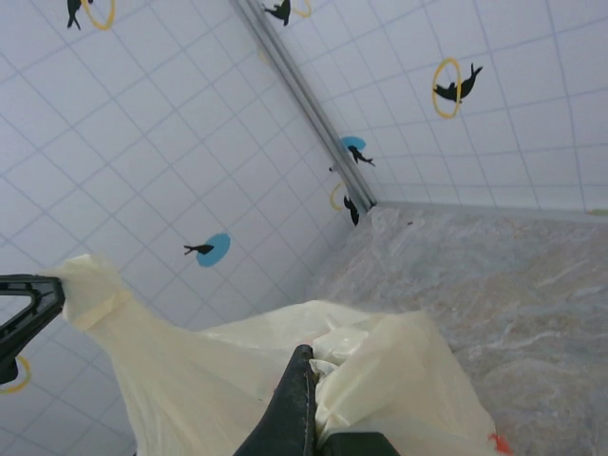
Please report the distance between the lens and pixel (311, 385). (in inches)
2.8 inches.
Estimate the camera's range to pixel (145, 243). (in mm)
695 millimeters.
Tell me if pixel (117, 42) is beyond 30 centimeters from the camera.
Yes.
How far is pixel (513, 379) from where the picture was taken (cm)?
44.8 centimeters.
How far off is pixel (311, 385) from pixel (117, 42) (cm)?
73.8 centimeters.
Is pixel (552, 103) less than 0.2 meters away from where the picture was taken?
No.
